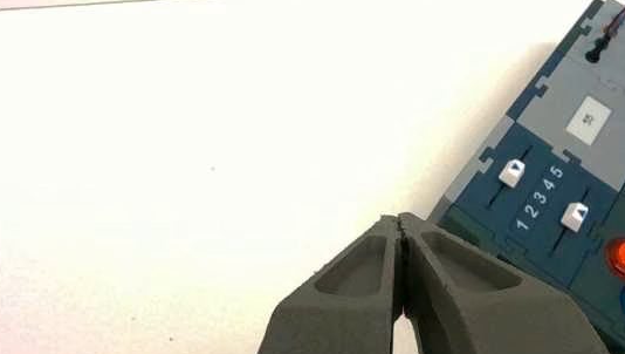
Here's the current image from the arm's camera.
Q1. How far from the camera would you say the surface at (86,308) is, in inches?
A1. The depth of the surface at (86,308) is 16.6 inches.

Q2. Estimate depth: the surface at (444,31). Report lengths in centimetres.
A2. Seen from the camera, the surface at (444,31) lies at a depth of 56.6 centimetres.

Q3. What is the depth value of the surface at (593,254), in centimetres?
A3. Looking through the camera, the surface at (593,254) is about 36.1 centimetres away.

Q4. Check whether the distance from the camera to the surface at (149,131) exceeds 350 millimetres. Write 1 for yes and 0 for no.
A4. 1

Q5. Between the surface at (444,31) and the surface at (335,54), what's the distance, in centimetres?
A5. A straight line from the surface at (444,31) to the surface at (335,54) would be 13.4 centimetres long.

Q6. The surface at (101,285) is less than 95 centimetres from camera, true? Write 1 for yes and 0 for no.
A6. 1

